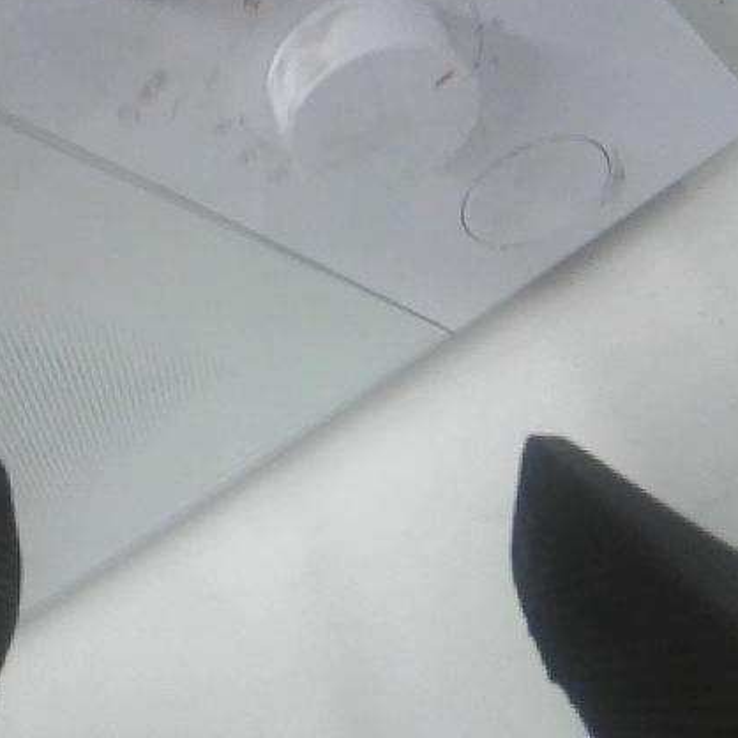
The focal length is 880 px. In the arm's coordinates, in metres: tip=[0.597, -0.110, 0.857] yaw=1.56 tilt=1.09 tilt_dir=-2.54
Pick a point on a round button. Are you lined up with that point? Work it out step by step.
Round button: pixel (541, 191)
Spot straight below the gripper: (655, 589)
Error right in the picture ≈ 0.012 m, ignoring height (the point only appears left of the landing spot because of the viewpoint)
Error up in the picture ≈ 0.080 m
Picture right, in the arm's axes = (cos(yaw), sin(yaw)) = (cos(1.56), sin(1.56)) = (0.011, 1.000)
Picture up, in the arm's axes = (-sin(yaw), cos(yaw)) = (-1.000, 0.011)
Move = error right · picture right + error up · picture up = 0.012 · (0.011, 1.000) + 0.080 · (-1.000, 0.011) = (-0.080, 0.013) m
Target = tip + move = (0.597, -0.110) + (-0.080, 0.013) = (0.517, -0.097) m
Distance to move = √((-0.080)² + 0.013²) = 0.081 m
Lined up (within 0.02 m)? 0.081 ≥ 0.02, so no
